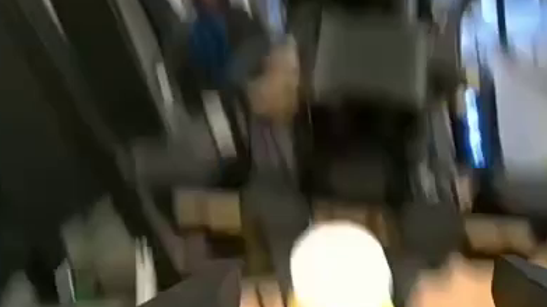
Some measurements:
Right now, the white cap located at (x=342, y=278) is 2 cm from the gripper tips.
